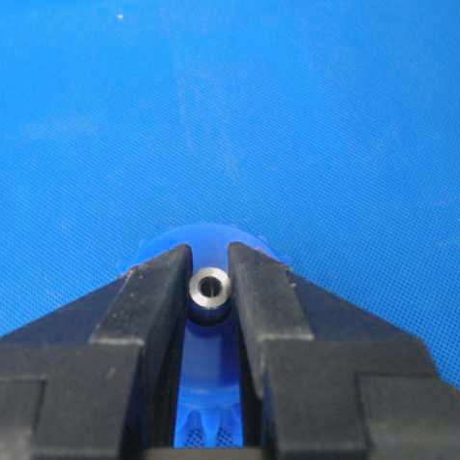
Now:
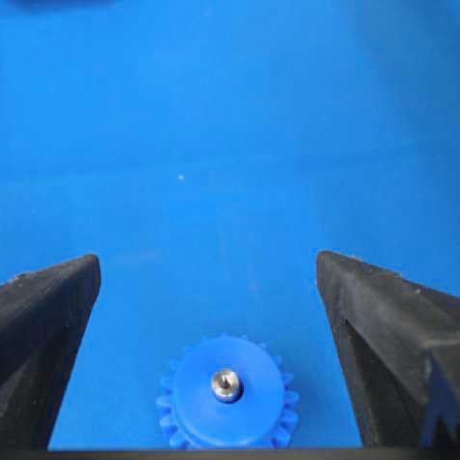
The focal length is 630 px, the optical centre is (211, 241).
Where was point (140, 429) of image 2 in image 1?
hidden
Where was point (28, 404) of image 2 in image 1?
on the gripper
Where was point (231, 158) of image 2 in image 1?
out of view
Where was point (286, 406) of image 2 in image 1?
hidden
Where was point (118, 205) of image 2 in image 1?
[29, 54]
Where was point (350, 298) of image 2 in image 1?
on the gripper
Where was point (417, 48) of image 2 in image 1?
out of view
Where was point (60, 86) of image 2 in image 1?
out of view
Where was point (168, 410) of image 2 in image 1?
hidden
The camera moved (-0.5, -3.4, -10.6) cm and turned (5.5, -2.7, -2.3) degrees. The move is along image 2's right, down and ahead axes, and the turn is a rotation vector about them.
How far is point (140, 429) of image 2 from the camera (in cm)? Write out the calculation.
In image 1: hidden, so can't triangulate
Depth ≈ 30.3 cm
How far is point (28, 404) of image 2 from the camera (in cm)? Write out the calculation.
In image 1: it moves with the camera, so can't triangulate
Depth ≈ 12.2 cm
